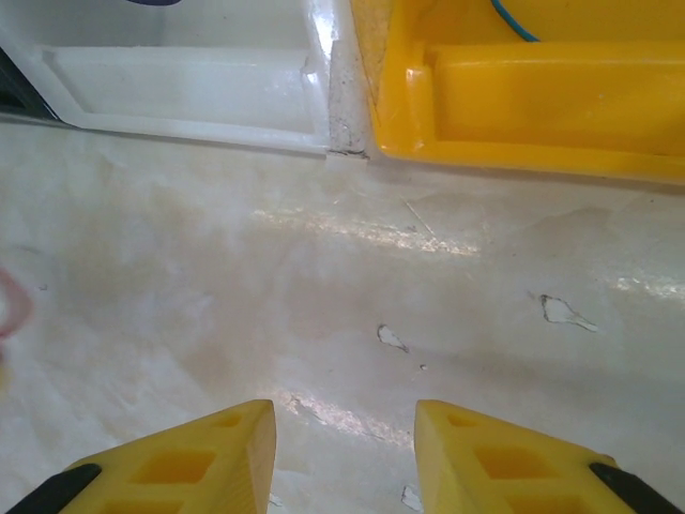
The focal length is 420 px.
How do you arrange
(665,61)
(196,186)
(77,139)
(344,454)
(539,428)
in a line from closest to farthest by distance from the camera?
(665,61)
(539,428)
(344,454)
(196,186)
(77,139)

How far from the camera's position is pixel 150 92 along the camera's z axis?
125mm

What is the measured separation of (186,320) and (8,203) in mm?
131

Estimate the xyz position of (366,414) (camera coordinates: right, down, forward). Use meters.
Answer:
(0.008, 0.053, 0.144)

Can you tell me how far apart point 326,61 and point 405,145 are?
1.00 inches

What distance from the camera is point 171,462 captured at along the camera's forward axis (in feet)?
0.231

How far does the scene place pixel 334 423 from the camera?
14.9 centimetres

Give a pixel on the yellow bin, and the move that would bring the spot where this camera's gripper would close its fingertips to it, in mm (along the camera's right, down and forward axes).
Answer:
(535, 96), offset (37, -67, -12)

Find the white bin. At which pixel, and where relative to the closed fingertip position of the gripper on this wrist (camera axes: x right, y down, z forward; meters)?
[182,80], offset (-0.046, -0.086, 0.024)

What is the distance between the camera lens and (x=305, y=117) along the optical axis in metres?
0.109

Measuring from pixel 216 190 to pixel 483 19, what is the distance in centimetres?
10.9

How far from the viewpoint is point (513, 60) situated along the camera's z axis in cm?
7.9

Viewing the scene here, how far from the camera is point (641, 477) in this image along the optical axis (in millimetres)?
114

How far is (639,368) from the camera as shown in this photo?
11.3 centimetres

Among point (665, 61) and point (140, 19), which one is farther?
point (140, 19)

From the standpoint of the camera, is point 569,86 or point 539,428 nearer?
point 569,86

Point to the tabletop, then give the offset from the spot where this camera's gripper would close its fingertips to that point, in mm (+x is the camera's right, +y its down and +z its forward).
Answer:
(321, 289), offset (-8, -25, 56)

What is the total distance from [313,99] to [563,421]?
113 mm

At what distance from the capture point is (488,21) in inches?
4.68

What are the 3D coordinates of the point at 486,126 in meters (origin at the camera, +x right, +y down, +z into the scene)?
(0.031, -0.029, 0.089)
